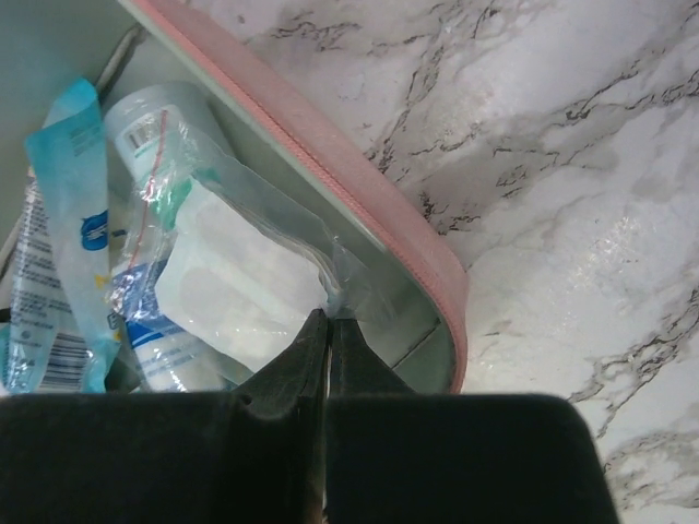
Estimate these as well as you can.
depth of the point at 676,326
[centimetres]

roughly 19.2 cm

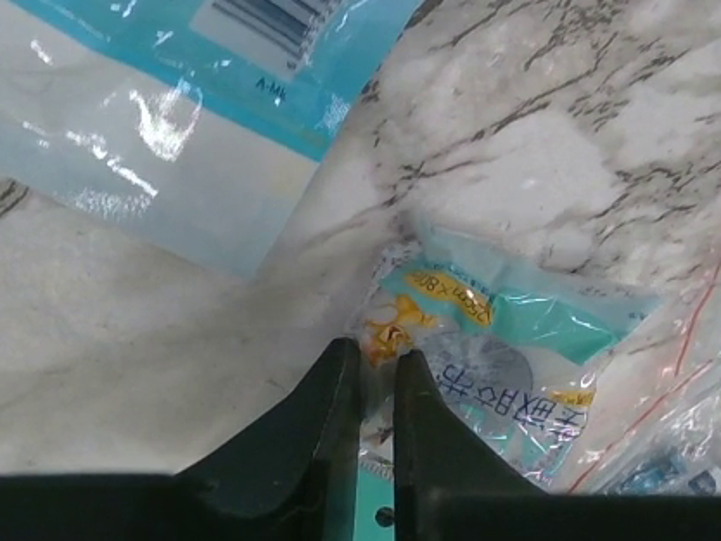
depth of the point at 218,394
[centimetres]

roughly 15.4 cm

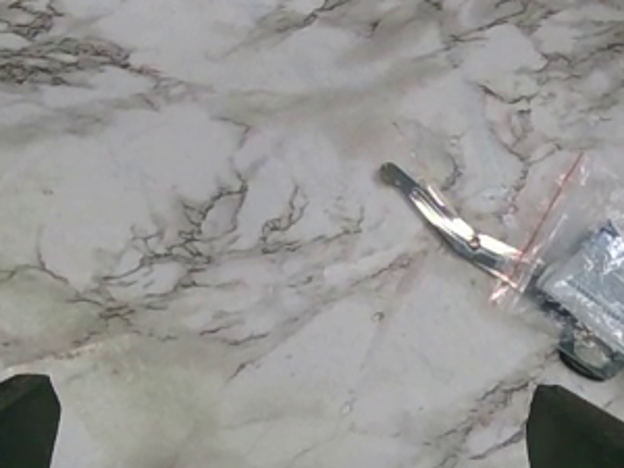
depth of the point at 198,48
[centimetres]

roughly 38.7 cm

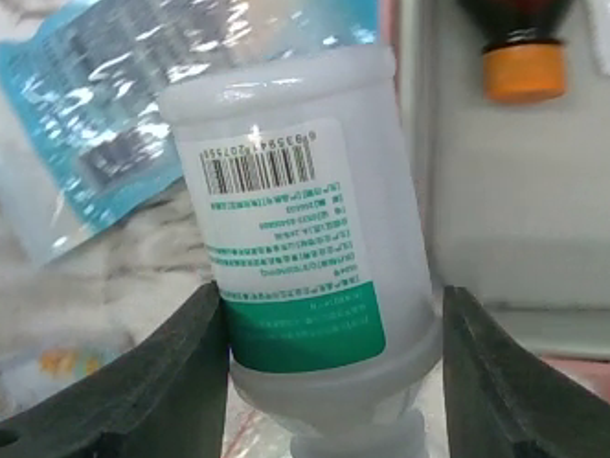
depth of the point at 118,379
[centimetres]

roughly 10.0 cm

